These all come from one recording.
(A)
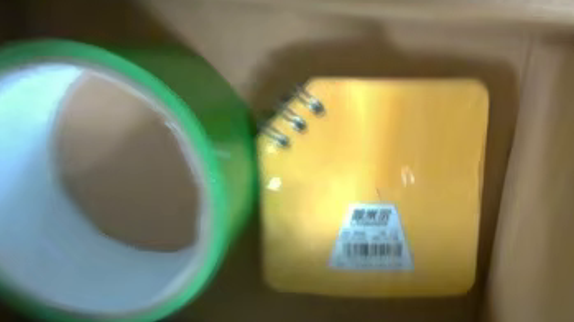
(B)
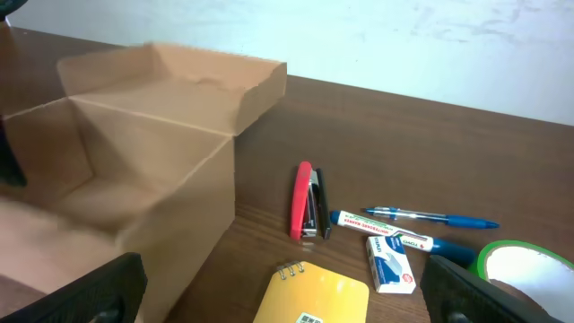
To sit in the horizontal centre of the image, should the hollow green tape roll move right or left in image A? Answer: right
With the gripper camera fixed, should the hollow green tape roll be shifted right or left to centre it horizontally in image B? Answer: left
